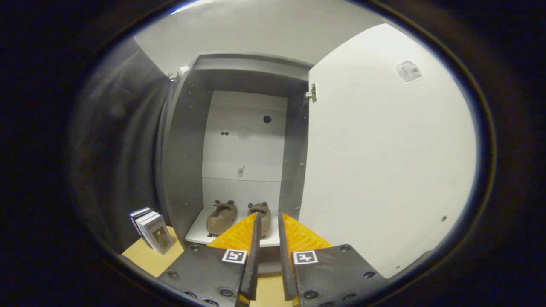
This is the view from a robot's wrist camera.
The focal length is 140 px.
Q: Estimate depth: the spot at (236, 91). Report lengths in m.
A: 0.548
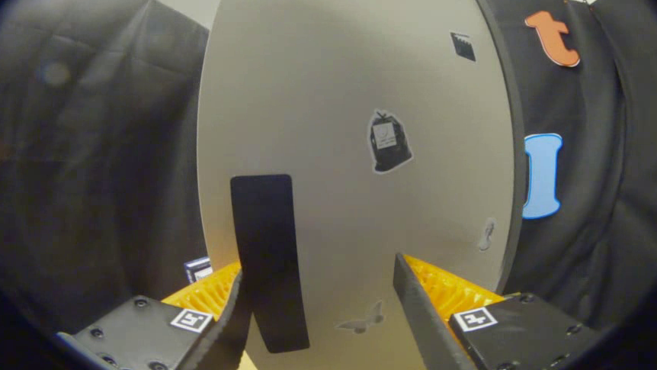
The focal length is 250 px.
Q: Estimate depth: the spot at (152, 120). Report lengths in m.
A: 0.708
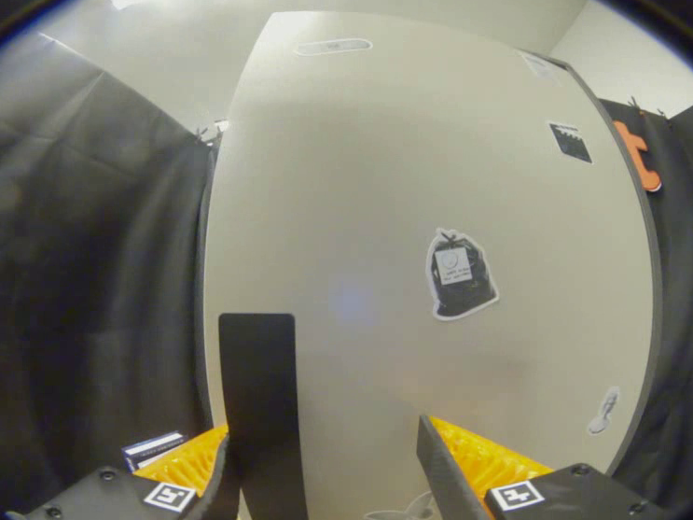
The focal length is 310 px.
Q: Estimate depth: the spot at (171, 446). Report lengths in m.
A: 0.404
